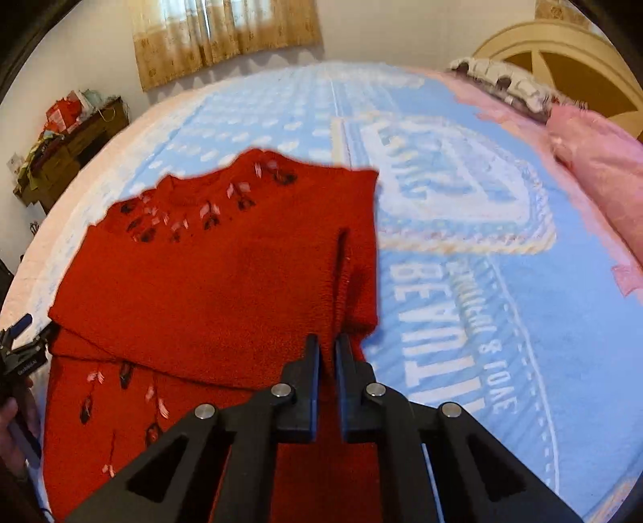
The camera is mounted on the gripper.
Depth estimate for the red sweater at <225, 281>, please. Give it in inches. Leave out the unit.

6.3

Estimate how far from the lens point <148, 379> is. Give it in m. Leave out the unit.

0.131

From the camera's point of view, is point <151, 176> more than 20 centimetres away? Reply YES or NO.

YES

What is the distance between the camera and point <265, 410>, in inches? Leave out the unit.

2.6

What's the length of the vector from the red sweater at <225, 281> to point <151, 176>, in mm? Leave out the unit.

339

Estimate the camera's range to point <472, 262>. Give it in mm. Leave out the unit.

182

